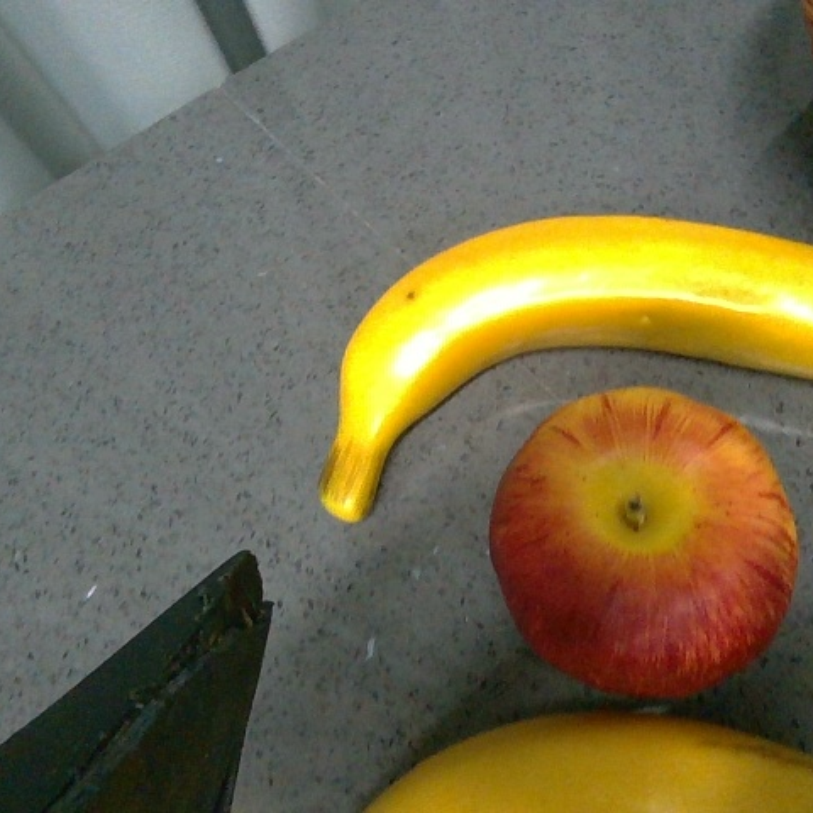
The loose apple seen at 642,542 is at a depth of 138 millimeters.
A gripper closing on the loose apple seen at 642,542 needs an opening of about 61 millimeters.
